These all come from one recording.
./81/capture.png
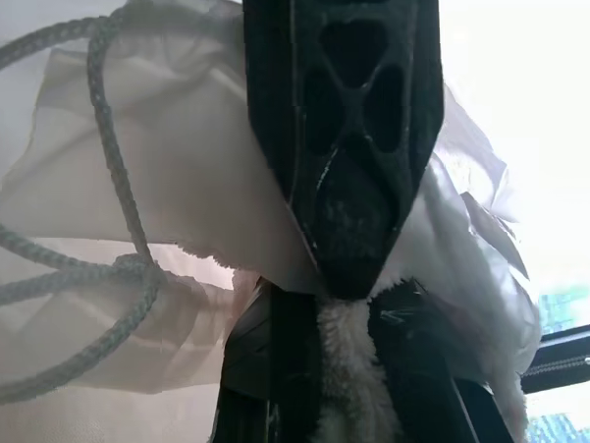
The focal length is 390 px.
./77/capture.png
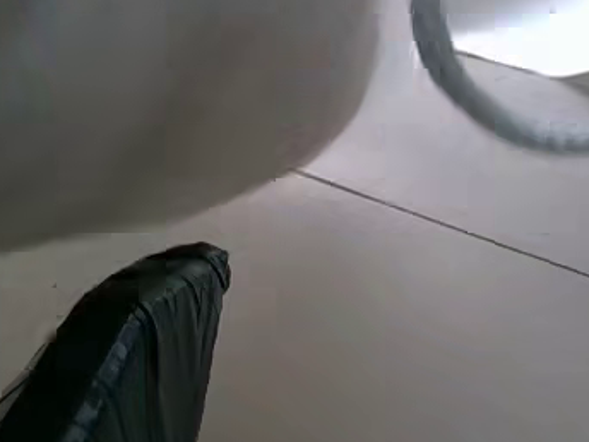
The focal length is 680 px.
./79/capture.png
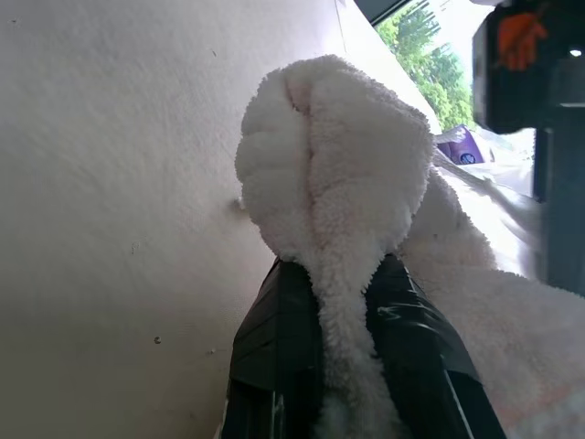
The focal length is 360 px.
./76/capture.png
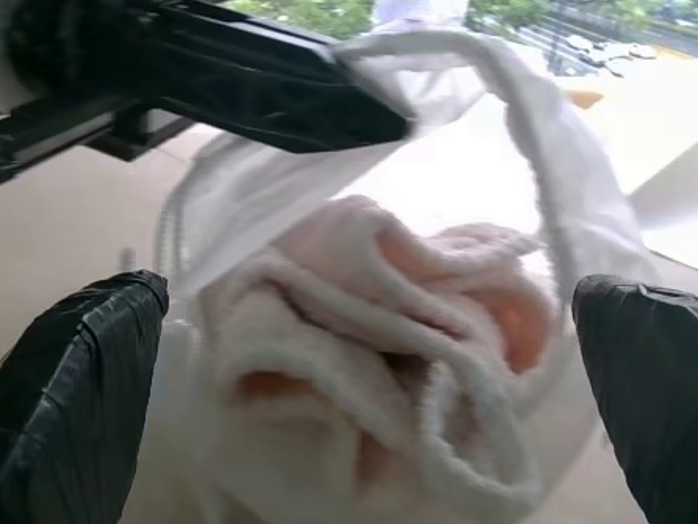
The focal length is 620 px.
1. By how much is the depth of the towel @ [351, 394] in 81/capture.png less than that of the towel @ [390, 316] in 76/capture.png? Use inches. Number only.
4.0
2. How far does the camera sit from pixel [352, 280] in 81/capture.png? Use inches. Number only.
2.4
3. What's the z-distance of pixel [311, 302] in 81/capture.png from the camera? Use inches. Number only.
2.5
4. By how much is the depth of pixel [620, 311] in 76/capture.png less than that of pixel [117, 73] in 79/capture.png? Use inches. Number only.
1.2
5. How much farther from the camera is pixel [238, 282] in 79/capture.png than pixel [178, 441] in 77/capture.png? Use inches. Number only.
1.9
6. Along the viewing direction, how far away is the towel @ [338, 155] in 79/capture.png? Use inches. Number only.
3.1
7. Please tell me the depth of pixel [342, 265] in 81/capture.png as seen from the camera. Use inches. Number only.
2.4
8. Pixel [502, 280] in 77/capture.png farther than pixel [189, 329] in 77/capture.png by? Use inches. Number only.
3.7
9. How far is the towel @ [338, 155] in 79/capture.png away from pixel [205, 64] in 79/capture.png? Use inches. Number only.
4.5
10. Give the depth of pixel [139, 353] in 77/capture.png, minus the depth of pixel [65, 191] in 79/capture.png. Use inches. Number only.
-0.9
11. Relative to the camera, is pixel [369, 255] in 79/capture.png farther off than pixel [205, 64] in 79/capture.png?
no
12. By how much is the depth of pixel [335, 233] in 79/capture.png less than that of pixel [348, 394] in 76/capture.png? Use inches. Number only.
3.2
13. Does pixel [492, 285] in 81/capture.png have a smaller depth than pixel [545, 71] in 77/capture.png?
yes
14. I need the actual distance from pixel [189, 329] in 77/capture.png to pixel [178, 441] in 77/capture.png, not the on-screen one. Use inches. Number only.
0.5
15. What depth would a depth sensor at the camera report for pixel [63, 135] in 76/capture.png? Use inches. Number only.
5.6
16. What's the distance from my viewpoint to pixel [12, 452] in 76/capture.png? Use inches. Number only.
2.2
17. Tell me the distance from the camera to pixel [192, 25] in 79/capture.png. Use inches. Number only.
6.7
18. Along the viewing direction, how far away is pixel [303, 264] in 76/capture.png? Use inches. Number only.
6.6
